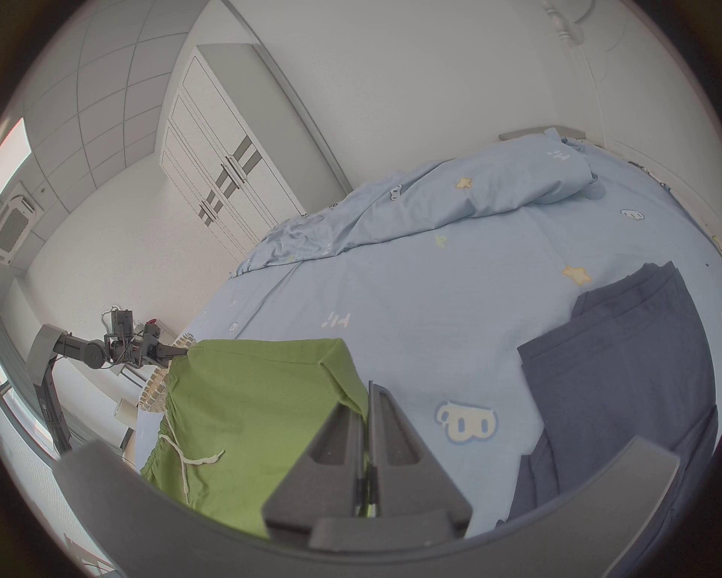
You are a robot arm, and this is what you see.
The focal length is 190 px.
Query: Let me know the depth of the spot at pixel <502, 273>. I need it in mm.
Result: 215 millimetres
Query: Nearer to camera: the spot at pixel <273, 127>, or the spot at pixel <473, 179>?
Result: the spot at pixel <473, 179>
Query: Range to the spot at pixel <226, 142>? I need it in mm.
Result: 965 millimetres
Query: depth of the spot at pixel <420, 398>
I need it in mm.
Result: 165 millimetres
